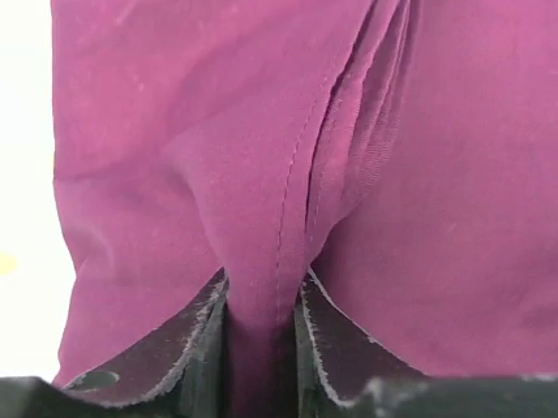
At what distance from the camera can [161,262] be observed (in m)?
0.19

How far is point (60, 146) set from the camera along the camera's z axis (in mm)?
216

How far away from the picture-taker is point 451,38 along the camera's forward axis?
0.20 m

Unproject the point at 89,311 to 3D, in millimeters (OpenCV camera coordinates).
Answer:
(-72, 39, 197)

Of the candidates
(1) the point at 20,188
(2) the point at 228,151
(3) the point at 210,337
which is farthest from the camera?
(1) the point at 20,188

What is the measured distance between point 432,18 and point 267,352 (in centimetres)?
15.1

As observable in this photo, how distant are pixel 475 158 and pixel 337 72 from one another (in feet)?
0.22

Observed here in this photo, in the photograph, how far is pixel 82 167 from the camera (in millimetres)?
210

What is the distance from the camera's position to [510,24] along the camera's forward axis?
20.2 centimetres

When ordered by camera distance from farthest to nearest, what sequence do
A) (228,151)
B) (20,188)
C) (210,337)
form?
1. (20,188)
2. (228,151)
3. (210,337)

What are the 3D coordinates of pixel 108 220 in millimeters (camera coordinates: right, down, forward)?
(-65, 4, 198)

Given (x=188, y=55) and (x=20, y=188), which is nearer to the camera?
(x=188, y=55)

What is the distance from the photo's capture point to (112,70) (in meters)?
0.21

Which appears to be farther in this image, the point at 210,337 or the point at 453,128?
the point at 453,128

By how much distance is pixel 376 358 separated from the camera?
8.1 cm

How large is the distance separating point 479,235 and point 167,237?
0.12 meters

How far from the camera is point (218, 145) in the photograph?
19.1 centimetres

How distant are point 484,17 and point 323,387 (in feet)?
0.61

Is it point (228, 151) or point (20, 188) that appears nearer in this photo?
point (228, 151)

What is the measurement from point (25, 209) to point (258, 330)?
7.92 inches

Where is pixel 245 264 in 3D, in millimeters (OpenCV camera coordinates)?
(-8, 14, 127)

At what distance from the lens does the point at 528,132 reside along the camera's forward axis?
0.21 meters
